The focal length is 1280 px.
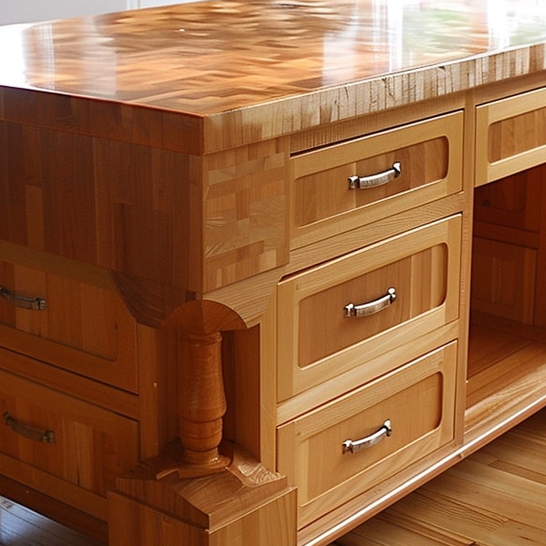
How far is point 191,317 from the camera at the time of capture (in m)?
1.74

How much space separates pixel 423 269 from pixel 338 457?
35 centimetres

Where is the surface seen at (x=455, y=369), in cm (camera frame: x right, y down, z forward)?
(33, 17, 234)

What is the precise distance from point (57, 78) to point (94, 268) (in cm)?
29

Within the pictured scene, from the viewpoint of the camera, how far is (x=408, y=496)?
257 cm

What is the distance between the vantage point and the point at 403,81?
1.95m

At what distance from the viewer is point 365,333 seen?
2095mm

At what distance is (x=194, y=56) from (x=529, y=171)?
1.04m

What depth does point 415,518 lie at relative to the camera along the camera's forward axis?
2476 mm

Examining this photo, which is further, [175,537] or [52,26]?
[52,26]

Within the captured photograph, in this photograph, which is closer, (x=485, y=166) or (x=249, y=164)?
(x=249, y=164)

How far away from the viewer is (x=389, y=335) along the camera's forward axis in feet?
7.04

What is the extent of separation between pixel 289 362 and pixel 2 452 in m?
0.57

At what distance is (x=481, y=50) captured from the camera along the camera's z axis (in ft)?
7.13

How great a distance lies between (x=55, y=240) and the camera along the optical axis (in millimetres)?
1836

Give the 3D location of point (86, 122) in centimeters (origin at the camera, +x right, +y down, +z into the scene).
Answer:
(-25, -20, 173)

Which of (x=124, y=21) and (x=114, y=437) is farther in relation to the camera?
(x=124, y=21)

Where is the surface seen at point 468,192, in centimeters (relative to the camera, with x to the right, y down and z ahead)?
(34, -14, 223)

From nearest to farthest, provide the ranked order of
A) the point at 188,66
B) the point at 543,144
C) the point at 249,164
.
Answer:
the point at 249,164, the point at 188,66, the point at 543,144

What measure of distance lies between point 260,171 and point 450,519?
1022 millimetres

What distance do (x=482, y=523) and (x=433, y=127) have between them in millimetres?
812

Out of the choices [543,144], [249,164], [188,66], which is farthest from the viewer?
[543,144]

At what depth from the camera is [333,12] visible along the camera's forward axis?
2.68 m
